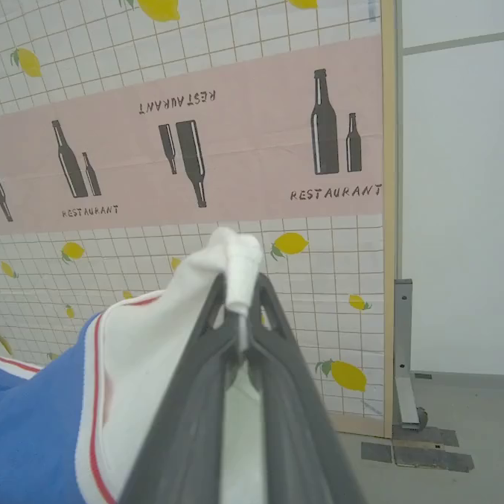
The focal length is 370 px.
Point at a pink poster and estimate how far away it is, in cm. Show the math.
Position in the image: (242, 140)
Opposite edges: (144, 84), (153, 224)
Span in pixels = sqrt((153 - 144)^2 + (224 - 84)^2) = 140 px
Real span ≈ 30.3 cm
Distance = focal length * real span / span in pixels = 370 * 30.3 / 140 = 80.1 cm
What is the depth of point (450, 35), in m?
0.71
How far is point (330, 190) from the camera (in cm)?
72.2
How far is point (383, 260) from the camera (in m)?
0.74
